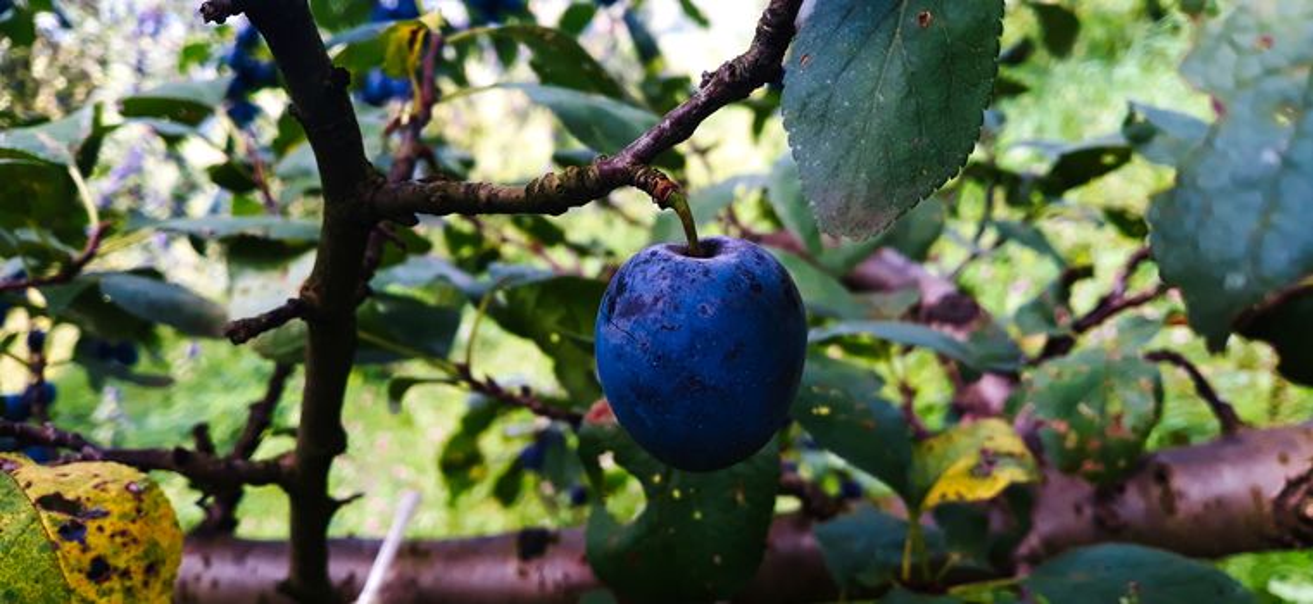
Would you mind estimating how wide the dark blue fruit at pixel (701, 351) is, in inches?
Probably around 1.3in.
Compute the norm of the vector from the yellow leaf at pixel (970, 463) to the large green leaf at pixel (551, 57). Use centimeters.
About 14.4cm apart.
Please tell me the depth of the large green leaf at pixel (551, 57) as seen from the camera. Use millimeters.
401mm.
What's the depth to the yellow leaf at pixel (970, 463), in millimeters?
Around 367mm.
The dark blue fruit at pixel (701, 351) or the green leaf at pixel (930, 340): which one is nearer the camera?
Going with the dark blue fruit.
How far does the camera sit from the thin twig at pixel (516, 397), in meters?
Its depth is about 0.408m.
